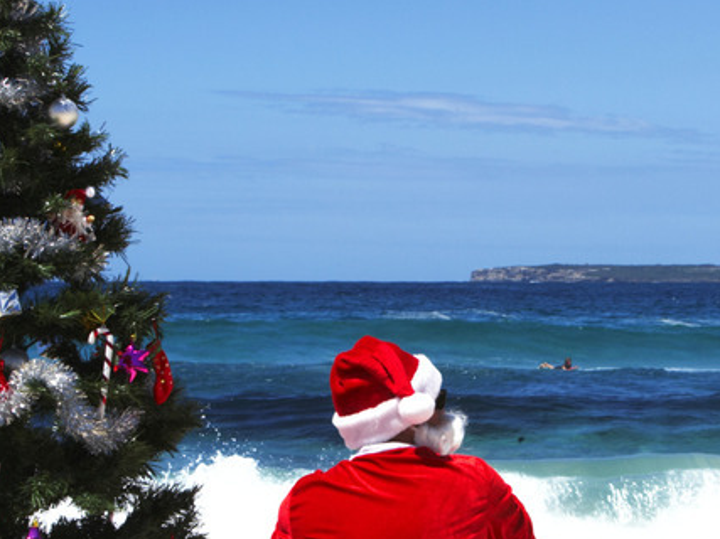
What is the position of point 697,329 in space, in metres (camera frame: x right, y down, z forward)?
(10.84, 1.92, 38.48)

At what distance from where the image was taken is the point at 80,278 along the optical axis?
149 inches

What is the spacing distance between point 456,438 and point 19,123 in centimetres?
166

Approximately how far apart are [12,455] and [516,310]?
4984 centimetres

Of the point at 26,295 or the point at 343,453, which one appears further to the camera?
the point at 343,453

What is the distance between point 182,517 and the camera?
12.8 ft

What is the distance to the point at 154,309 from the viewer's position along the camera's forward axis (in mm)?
3823

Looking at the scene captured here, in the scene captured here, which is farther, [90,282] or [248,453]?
[248,453]

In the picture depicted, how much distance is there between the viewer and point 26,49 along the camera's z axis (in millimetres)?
3863

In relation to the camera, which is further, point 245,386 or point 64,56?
point 245,386

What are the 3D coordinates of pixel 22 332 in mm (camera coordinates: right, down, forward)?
(-1037, 197, 3789)

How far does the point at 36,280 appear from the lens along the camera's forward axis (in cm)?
375

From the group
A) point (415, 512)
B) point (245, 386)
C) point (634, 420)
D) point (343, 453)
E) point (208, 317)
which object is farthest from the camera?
point (208, 317)

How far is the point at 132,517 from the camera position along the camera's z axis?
12.5 ft

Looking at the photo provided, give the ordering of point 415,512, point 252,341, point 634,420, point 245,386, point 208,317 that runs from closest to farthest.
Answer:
point 415,512 → point 634,420 → point 245,386 → point 252,341 → point 208,317

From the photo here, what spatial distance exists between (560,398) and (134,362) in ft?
62.5

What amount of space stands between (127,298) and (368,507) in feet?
3.33

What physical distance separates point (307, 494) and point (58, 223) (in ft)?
3.71

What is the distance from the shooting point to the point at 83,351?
3937mm

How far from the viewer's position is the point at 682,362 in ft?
99.2

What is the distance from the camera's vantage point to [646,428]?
18.6 m

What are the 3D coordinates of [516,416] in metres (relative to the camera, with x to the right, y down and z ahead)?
(2.57, 2.42, 19.67)

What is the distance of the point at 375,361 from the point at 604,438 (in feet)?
47.6
